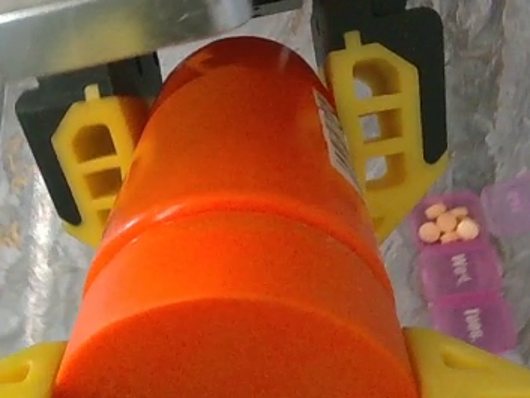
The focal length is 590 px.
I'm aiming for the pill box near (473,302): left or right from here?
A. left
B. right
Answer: B. right
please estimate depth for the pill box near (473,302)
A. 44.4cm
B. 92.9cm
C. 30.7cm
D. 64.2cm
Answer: C. 30.7cm
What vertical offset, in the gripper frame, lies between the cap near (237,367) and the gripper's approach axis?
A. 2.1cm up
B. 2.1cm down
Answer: A. 2.1cm up
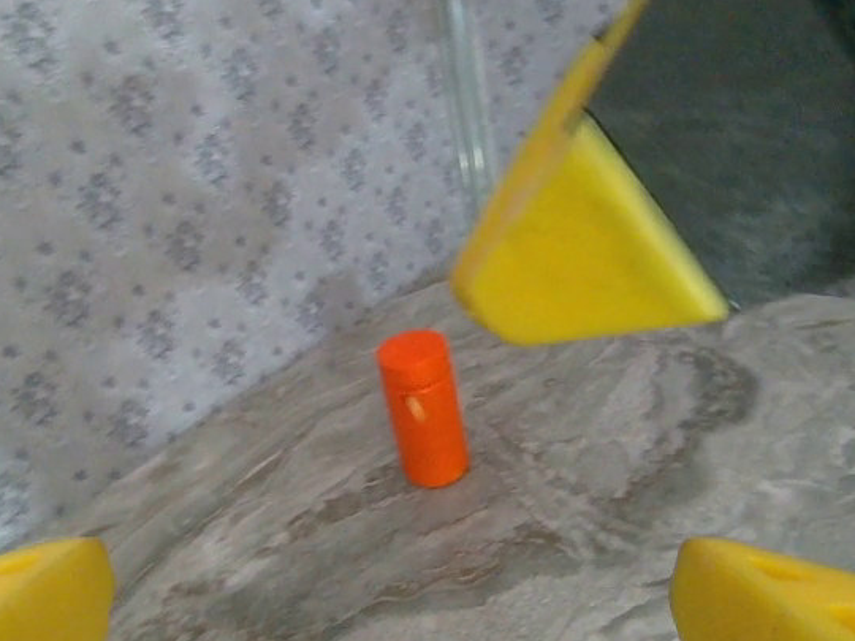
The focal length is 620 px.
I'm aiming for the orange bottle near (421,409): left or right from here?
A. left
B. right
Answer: B. right
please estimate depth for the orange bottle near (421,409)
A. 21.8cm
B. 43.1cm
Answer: B. 43.1cm
